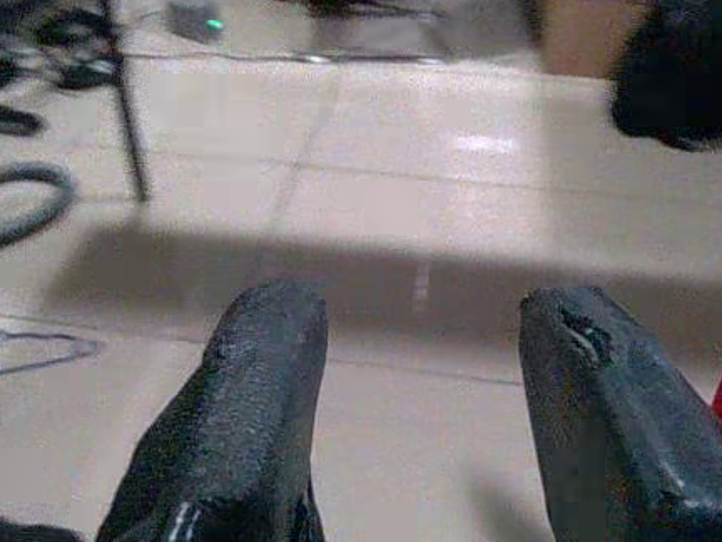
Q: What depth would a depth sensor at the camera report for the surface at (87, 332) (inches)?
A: 45.0 inches
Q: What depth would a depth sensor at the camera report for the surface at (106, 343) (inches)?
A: 44.2 inches
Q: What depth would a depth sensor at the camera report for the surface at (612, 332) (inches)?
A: 3.0 inches
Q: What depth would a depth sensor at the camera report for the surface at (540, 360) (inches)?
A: 3.4 inches
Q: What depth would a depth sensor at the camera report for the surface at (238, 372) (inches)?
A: 2.7 inches
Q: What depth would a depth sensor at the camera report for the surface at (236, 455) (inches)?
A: 2.4 inches
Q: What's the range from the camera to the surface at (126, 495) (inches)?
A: 2.4 inches
